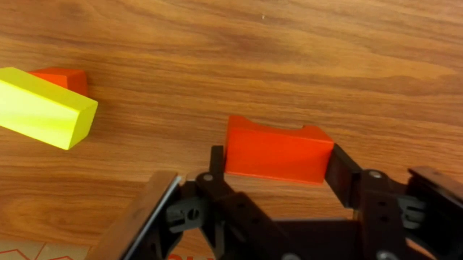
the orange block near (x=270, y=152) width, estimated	2.9 cm
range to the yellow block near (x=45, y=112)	15.9 cm
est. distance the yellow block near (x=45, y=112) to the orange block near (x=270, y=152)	13.6 cm
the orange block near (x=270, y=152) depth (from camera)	15.1 cm
